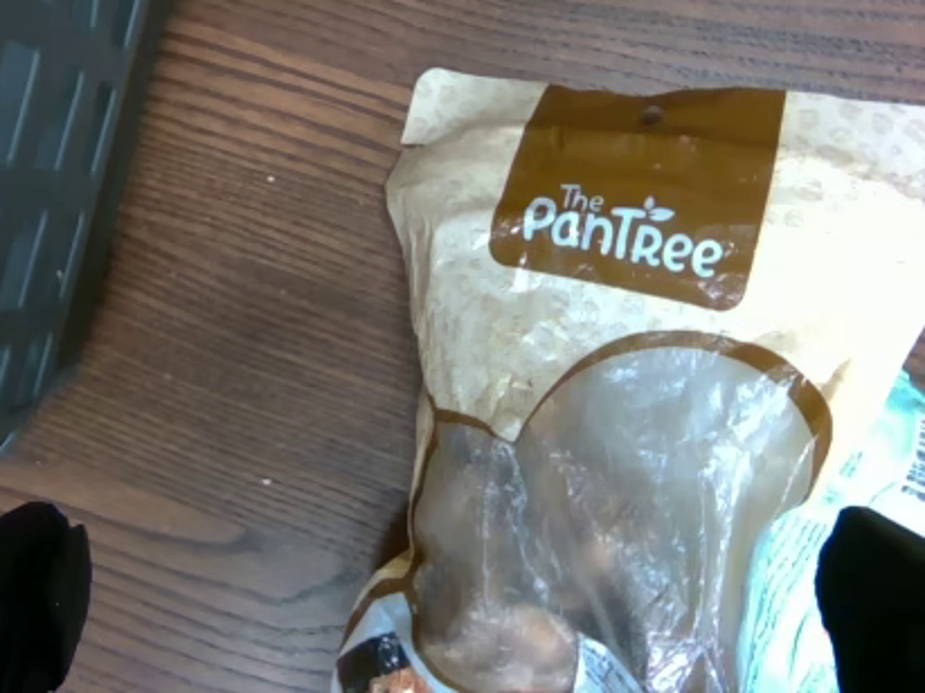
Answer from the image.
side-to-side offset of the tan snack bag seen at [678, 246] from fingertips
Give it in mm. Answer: It's 67 mm right.
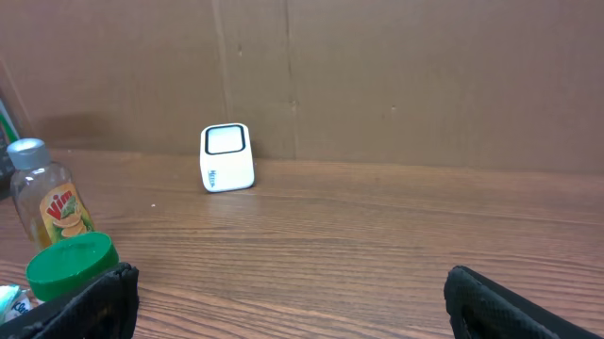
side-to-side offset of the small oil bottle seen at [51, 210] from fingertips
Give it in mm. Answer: It's 274 mm left.
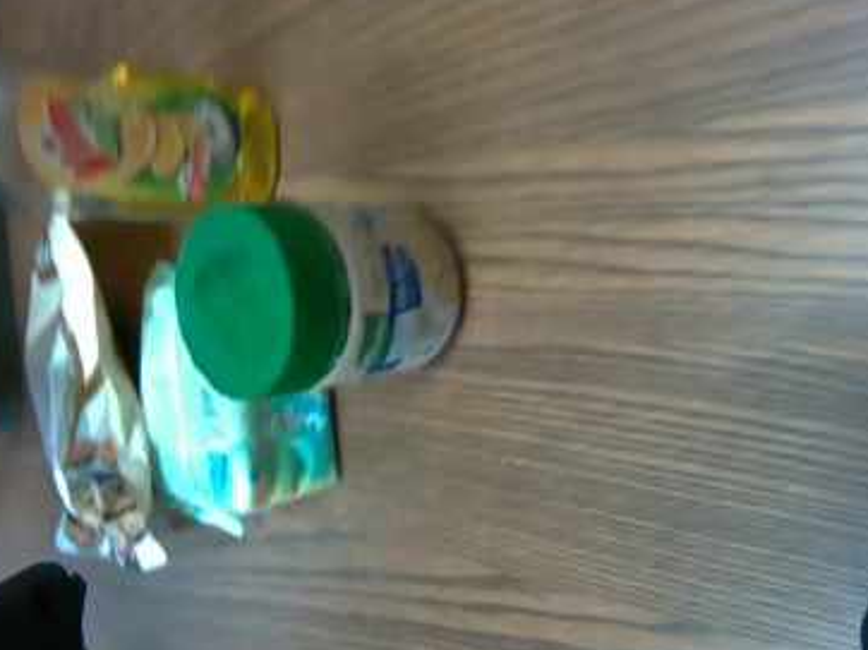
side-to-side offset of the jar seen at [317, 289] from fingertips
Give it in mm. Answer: It's 56 mm left.
